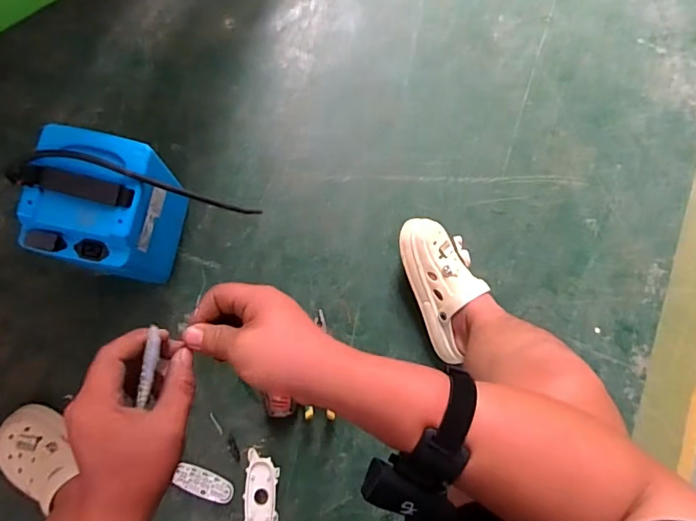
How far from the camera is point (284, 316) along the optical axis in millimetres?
374

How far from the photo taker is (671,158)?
1093mm

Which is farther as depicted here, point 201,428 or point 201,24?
point 201,24

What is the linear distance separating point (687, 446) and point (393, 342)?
0.606 m

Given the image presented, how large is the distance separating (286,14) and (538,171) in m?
0.614

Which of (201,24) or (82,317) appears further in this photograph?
(201,24)

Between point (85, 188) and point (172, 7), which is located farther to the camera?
point (172, 7)

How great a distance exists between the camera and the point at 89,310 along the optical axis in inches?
35.36

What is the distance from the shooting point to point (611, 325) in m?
1.017

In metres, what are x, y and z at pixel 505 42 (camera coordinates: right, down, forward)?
(0.336, -0.467, 1.083)

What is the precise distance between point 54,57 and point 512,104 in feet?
3.009

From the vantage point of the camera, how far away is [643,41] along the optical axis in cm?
112.9

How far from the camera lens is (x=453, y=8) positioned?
1084 millimetres

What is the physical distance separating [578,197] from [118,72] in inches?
37.54

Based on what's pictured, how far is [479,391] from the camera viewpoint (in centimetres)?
37.4

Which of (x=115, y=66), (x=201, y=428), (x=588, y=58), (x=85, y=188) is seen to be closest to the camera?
(x=85, y=188)

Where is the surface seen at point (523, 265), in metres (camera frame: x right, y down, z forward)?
(0.350, 0.010, 1.011)

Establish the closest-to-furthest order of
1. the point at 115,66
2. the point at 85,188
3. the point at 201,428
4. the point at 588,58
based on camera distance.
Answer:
the point at 85,188, the point at 201,428, the point at 115,66, the point at 588,58

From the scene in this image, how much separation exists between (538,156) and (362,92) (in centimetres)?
39.0

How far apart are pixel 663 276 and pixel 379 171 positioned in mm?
624

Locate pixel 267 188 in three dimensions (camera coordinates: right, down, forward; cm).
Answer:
(-15.8, -14.0, 97.5)

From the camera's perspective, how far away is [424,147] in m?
1.040

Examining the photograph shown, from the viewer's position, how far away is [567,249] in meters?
1.037
